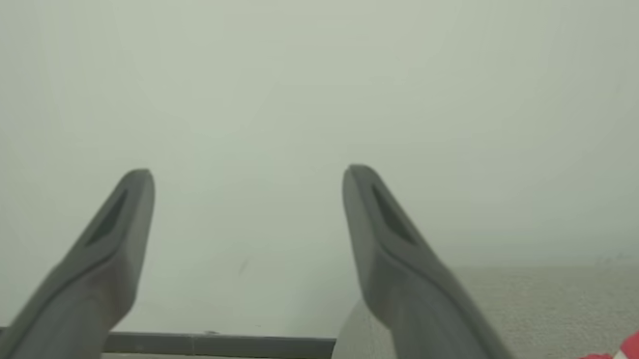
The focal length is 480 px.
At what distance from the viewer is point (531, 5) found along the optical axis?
65.2 centimetres

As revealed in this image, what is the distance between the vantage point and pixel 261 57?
2.190 ft

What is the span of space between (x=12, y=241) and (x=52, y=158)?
0.20m

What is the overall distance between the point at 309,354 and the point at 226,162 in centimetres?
39.8

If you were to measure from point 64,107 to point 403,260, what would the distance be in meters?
0.74

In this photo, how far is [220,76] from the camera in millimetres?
678

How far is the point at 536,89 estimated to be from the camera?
70.0 centimetres

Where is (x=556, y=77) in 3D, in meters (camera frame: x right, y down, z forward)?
(0.304, -0.135, 0.694)

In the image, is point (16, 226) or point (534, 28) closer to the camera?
point (534, 28)

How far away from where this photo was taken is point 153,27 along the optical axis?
2.114 feet

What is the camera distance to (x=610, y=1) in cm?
65.4

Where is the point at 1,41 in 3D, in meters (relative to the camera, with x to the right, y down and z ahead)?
(-0.480, -0.212, 0.642)

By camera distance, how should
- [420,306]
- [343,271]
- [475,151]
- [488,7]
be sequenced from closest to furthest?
[420,306], [488,7], [475,151], [343,271]

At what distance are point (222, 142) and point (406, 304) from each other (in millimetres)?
662

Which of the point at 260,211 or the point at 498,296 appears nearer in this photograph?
the point at 498,296

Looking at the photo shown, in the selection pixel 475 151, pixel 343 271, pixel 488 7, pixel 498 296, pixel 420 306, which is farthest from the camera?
pixel 343 271

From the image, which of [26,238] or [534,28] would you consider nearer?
[534,28]

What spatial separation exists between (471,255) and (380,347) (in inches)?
15.72

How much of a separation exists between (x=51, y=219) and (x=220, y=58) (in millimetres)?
421

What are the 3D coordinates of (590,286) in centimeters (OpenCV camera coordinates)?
(25.1, 10.1, 51.0)

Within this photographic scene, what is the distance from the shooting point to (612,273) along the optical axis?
0.54 meters

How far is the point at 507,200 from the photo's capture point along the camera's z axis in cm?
77.1

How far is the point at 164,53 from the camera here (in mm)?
659
